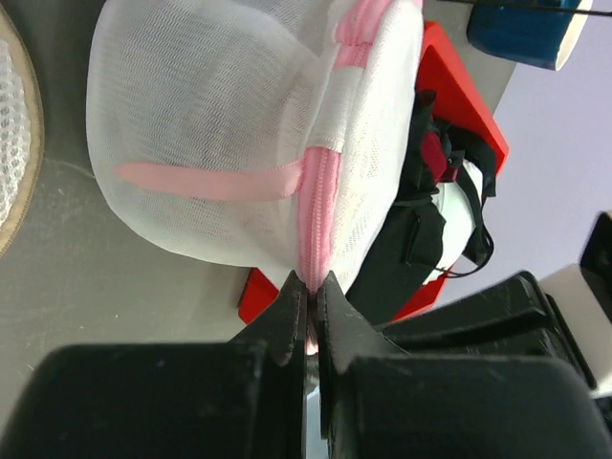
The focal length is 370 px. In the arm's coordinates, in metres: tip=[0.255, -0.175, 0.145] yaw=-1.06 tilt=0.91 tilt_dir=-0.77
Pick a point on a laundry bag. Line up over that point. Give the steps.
Laundry bag: at (250, 120)
Going straight down, the gripper lands at: (139, 178)
Error right in the picture ≈ 0.003 m
Error up in the picture ≈ 0.057 m
Picture right, in the arm's axes = (cos(yaw), sin(yaw)) = (cos(-1.06), sin(-1.06)) = (0.489, -0.872)
Picture up, in the arm's axes = (-sin(yaw), cos(yaw)) = (0.872, 0.489)
Move = error right × picture right + error up × picture up = 0.003 × (0.489, -0.872) + 0.057 × (0.872, 0.489) = (0.051, 0.025) m
New position = tip + move = (0.255, -0.175) + (0.051, 0.025) = (0.306, -0.150) m
Distance to move = √(0.051² + 0.025²) = 0.057 m
Already lined up (within 0.02 m)? 0.057 ≥ 0.02, so no
